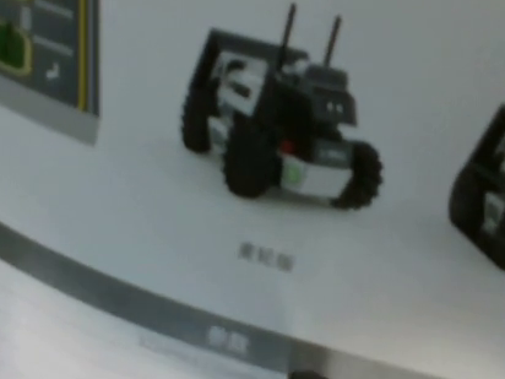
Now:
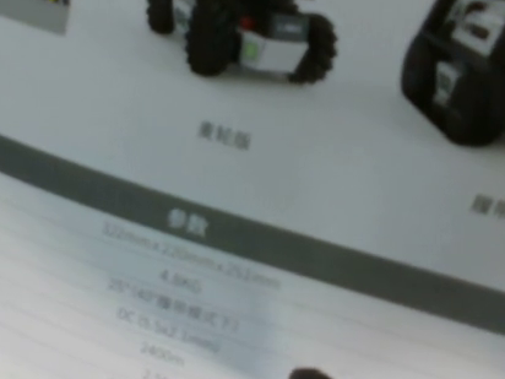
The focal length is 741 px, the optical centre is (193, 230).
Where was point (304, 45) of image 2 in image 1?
[348, 172]
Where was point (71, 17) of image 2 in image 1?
[102, 129]
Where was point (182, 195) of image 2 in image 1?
[221, 313]
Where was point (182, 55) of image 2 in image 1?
[219, 176]
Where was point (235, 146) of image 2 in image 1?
[278, 267]
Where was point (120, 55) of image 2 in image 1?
[153, 172]
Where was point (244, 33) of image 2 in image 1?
[285, 157]
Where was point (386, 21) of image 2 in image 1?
[433, 151]
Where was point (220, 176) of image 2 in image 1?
[257, 293]
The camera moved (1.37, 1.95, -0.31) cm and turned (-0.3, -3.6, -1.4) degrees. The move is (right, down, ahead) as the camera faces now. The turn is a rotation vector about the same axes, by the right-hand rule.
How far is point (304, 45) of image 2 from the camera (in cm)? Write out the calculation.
Match in image 1: (348, 172)
Lens distortion: small
Without the rotation = (348, 172) rotated by (0.3, 3.6, 1.4) degrees = (399, 172)
Shift in y = 172 − 45 = 127 px
Pixels from centre = 172 − 230 = -58 px
Depth = (focal length × move down − pixels from centre × move ahead) ÷ shift = (741 × 1.95 − (-58) × (-0.31)) ÷ 127 = (1444.95 − 17.98) ÷ 127 = 1426.97 ÷ 127 = 11.2 cm
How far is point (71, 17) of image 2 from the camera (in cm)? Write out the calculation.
Match in image 1: (102, 129)
Lens distortion: small
Without the rotation = (102, 129) rotated by (0.3, 3.6, 1.4) degrees = (151, 124)
Shift in y = 124 − 17 = 107 px
Pixels from centre = 124 − 230 = -106 px
Depth = (focal length × move down − pixels from centre × move ahead) ÷ shift = (741 × 1.95 − (-106) × (-0.31)) ÷ 107 = (1444.95 − 32.86) ÷ 107 = 1412.09 ÷ 107 = 13.2 cm
